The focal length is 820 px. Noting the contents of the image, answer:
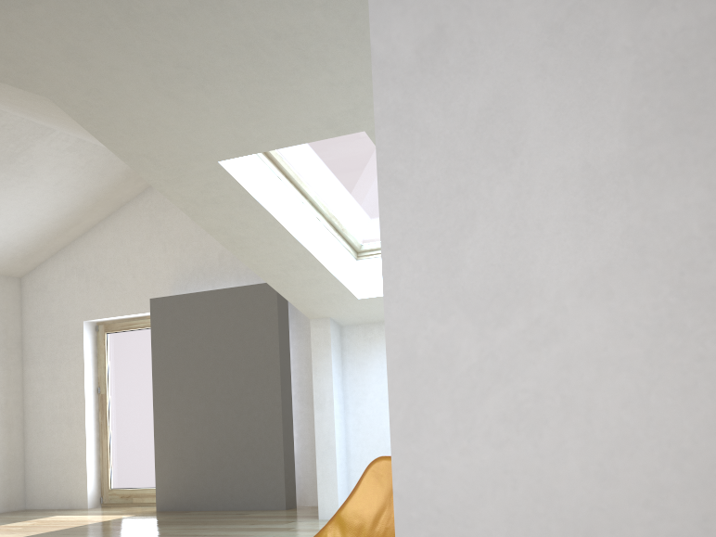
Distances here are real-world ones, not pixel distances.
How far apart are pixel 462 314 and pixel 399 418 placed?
0.11 m

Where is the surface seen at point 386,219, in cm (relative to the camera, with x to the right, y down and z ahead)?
(3, -4, 77)

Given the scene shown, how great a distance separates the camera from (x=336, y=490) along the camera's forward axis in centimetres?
687

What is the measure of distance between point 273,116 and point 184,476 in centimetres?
488

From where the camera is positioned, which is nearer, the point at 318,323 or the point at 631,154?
the point at 631,154

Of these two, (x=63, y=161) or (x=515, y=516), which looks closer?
(x=515, y=516)

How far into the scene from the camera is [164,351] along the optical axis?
8888 mm

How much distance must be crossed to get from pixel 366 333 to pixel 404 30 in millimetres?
6391

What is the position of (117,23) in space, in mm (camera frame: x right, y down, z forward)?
(-1199, -1221, 4502)

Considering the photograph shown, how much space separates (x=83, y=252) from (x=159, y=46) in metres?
5.96

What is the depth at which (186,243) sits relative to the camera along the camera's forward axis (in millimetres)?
9347

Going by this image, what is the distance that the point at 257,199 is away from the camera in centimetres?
572

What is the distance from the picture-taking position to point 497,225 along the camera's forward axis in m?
0.71

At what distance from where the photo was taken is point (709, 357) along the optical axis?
610 millimetres

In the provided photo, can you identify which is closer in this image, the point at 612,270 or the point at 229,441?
the point at 612,270

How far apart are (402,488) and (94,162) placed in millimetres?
8736

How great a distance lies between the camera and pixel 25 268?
10.4 metres

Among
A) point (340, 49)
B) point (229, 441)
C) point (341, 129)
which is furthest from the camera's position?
point (229, 441)

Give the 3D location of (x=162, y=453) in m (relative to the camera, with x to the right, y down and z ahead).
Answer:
(-2.03, 1.93, 8.73)

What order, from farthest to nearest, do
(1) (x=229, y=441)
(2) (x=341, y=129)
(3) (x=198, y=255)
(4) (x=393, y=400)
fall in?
(3) (x=198, y=255) → (1) (x=229, y=441) → (2) (x=341, y=129) → (4) (x=393, y=400)

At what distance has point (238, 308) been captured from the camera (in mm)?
8493

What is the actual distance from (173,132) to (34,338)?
6.00m

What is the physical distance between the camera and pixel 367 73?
4499mm
